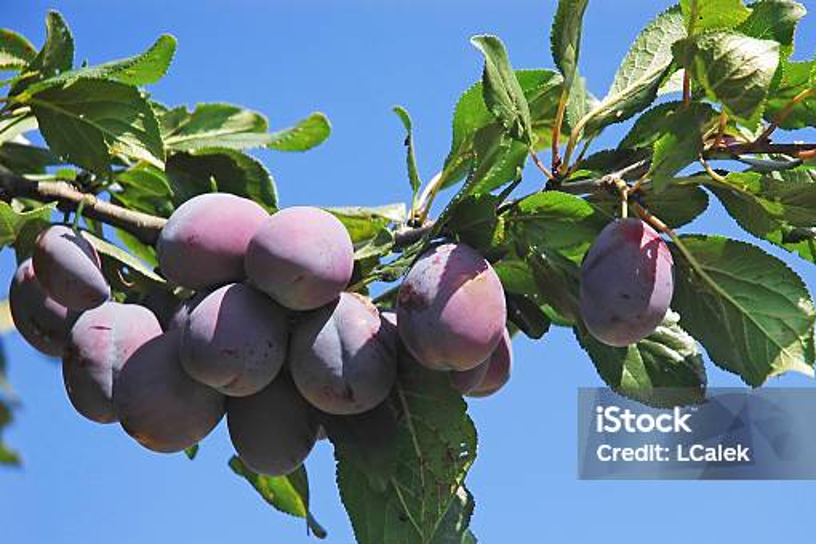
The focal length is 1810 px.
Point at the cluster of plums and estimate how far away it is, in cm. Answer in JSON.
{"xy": [255, 328], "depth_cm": 60.5}
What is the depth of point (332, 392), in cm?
60.4
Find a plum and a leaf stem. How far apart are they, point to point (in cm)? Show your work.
Plum: at (626, 284), depth ≈ 59.2 cm
Leaf stem: at (784, 114), depth ≈ 61.4 cm
Gap in the image plane ≈ 8.0 cm
Depth gap = 61.4 - 59.2 = 2.2 cm
Total distance = sqrt(gap in the image plane^2 + depth gap^2) = sqrt(8.0^2 + 2.2^2) = 8.3 cm
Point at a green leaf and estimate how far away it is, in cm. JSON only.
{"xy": [415, 490], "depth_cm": 63.1}
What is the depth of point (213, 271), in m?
0.626
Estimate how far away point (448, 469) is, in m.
0.621
